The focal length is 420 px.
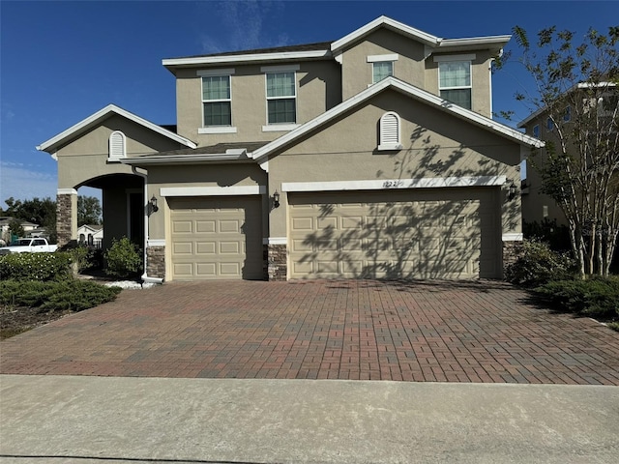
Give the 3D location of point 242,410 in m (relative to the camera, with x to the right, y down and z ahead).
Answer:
(-0.64, 1.70, 4.05)

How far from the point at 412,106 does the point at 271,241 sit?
17.4 feet

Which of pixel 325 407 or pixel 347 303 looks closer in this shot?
pixel 325 407

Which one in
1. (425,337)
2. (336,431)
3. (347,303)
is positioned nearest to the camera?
(336,431)

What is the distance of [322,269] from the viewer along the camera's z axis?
39.5 ft

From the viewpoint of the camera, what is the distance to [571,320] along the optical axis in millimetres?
7152

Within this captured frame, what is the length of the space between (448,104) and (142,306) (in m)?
8.88

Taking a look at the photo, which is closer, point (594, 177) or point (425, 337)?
point (425, 337)

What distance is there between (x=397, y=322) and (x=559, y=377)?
9.25 ft

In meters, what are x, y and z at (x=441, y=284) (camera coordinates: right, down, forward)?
(3.37, 1.34, 10.83)

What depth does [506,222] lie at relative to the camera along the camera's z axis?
11195 millimetres

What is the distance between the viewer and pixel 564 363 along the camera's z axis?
16.8 ft

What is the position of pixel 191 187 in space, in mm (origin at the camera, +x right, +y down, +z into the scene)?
(-3417, -1308, 12344)

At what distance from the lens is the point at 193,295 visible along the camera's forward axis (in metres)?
10.2

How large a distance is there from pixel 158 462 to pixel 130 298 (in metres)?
7.65

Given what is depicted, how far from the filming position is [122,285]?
1211 cm

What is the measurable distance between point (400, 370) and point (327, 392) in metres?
1.07

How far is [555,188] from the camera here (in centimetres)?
1041

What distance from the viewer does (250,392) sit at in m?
4.42

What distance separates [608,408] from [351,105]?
29.7ft

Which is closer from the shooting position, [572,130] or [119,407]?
[119,407]

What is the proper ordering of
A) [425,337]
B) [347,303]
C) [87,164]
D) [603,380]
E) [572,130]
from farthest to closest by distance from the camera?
1. [87,164]
2. [572,130]
3. [347,303]
4. [425,337]
5. [603,380]

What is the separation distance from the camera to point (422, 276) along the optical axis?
11727 mm
